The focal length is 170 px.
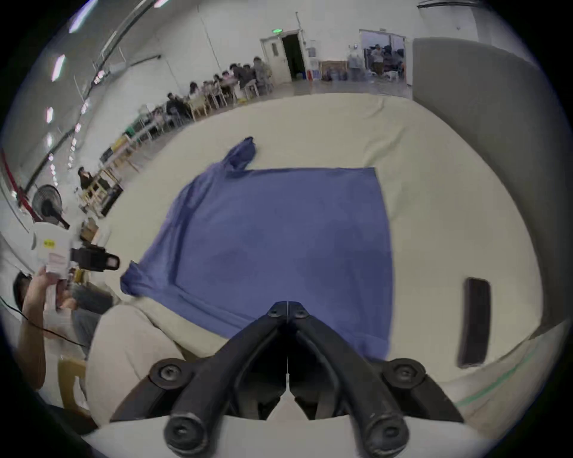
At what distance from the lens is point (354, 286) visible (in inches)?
9.07

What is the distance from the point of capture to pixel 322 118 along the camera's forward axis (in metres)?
0.610

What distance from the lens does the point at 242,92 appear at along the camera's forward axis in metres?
3.489

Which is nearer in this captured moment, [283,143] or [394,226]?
[394,226]

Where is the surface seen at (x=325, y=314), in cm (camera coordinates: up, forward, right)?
(-12.2, 21.9, 5.6)

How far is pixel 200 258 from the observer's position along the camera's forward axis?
0.318m

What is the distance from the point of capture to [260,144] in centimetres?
55.9

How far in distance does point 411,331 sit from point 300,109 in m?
0.964

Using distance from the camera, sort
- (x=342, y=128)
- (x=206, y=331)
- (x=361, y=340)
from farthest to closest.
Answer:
(x=342, y=128) → (x=206, y=331) → (x=361, y=340)

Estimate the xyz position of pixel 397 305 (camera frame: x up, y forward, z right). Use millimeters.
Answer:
(-112, 198, 162)

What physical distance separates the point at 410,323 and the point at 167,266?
1.549ft

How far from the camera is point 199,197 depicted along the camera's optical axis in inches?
16.68

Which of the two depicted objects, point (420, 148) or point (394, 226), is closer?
point (394, 226)

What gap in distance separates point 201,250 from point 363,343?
0.343 meters

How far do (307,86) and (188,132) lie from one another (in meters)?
4.511

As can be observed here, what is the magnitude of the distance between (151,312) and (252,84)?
5.181 meters

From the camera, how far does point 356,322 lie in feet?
0.662

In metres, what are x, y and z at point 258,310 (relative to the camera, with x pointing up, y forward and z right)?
(-0.126, 0.242, -0.043)

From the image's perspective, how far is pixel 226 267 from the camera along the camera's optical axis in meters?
0.293

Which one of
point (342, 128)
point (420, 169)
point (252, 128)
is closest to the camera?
point (420, 169)

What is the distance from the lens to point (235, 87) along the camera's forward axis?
3.386 meters

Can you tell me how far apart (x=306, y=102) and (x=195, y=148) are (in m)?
0.695

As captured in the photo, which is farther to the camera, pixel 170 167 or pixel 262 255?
pixel 170 167
